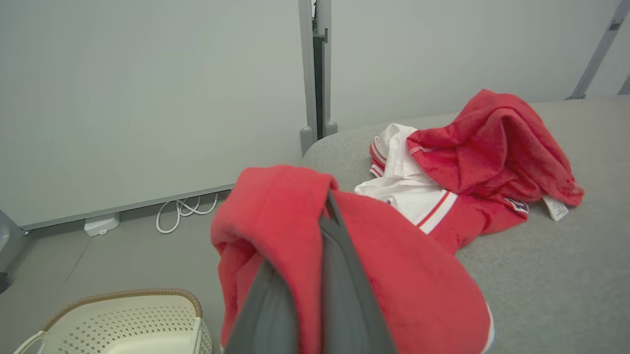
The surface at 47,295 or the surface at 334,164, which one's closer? the surface at 334,164
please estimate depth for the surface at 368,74 68.8 cm
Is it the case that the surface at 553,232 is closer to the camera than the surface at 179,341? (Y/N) Y
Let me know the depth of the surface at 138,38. 50.7 cm
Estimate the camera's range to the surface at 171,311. 45.6 cm
